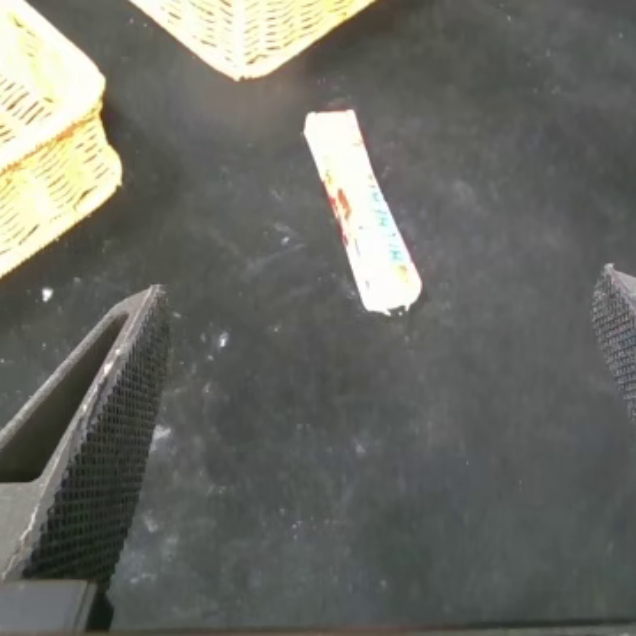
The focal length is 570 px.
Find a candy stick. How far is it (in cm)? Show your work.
Pixel: (361, 207)
Edges: (336, 219), (386, 202)
Size in the image = √((386 − 336)² + (219 − 202)²) = 53 px
Physical size ≈ 2.9 cm
Distance from the camera = focal length × physical size / size in the image = 570 × 2.9 / 53 = 31.2 cm
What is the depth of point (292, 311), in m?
0.30
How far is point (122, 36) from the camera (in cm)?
37.1
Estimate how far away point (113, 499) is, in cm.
8.2
